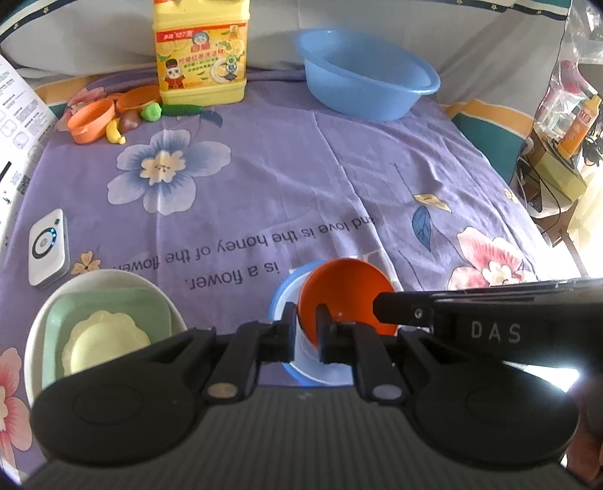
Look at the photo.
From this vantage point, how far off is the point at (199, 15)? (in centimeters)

27.9 cm

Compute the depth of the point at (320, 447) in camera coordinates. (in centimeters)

4.3 cm

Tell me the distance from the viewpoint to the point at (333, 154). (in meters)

0.374 m

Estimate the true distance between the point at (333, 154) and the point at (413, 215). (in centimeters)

13.8 cm

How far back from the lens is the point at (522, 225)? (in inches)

14.1 in

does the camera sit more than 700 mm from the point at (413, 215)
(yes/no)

no

